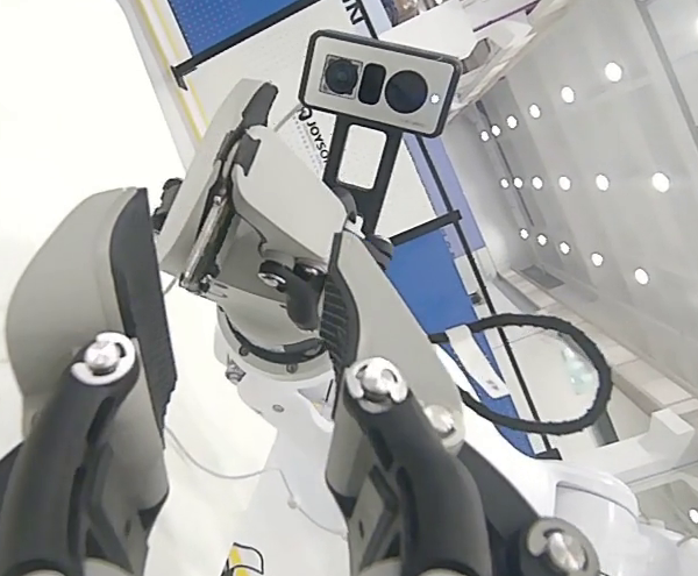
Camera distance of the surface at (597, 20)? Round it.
approx. 515 centimetres

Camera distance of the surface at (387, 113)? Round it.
approx. 23 centimetres

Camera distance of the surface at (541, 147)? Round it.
approx. 659 centimetres

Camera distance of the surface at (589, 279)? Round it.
approx. 687 centimetres

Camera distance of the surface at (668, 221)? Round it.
approx. 549 centimetres

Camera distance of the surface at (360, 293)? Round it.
approx. 12 centimetres

